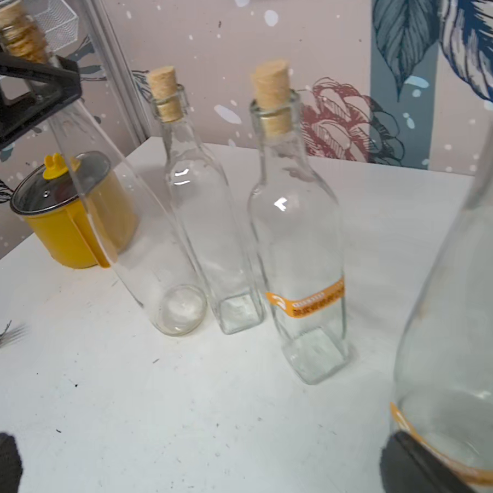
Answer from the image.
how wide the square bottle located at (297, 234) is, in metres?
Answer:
Just about 0.065 m.
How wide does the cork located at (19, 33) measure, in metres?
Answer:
About 0.027 m, judging by the image.
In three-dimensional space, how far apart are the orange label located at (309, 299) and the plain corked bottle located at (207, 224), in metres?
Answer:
About 0.109 m.
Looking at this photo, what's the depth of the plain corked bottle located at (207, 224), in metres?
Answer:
That's 0.336 m.
